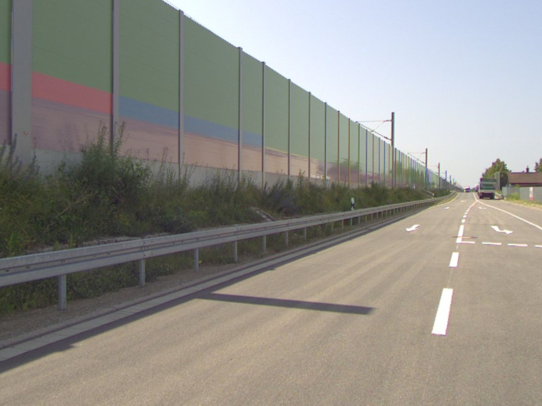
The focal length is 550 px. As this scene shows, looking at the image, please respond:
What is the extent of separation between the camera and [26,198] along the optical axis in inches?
377

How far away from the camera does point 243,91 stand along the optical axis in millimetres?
21388

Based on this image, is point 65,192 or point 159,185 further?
point 159,185

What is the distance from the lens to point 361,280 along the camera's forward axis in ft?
31.5

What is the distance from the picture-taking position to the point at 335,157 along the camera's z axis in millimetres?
36494

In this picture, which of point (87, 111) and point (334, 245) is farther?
point (334, 245)

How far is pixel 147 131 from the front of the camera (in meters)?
14.8

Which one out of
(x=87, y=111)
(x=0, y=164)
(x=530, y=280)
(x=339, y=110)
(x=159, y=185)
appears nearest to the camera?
(x=0, y=164)

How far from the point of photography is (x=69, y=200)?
10.2m

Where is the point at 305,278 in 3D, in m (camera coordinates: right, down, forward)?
(0.57, 1.29, 9.89)

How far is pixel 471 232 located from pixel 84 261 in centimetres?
1711

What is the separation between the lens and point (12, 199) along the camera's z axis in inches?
362

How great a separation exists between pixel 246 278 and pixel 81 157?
4.87 metres

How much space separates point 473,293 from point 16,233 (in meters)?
6.91

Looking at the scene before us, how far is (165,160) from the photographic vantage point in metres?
15.6

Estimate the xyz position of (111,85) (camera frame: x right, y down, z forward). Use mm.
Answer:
(-3944, -2806, 13206)

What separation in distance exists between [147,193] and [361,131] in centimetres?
3305

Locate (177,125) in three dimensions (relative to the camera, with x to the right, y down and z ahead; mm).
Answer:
(-2848, -2261, 16389)

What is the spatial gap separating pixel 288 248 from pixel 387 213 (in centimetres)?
2387

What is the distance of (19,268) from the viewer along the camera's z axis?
20.5 feet

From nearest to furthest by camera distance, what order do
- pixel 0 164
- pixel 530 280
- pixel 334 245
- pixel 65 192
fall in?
1. pixel 0 164
2. pixel 530 280
3. pixel 65 192
4. pixel 334 245

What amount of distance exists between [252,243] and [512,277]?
7430 mm

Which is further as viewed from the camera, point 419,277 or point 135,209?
point 135,209
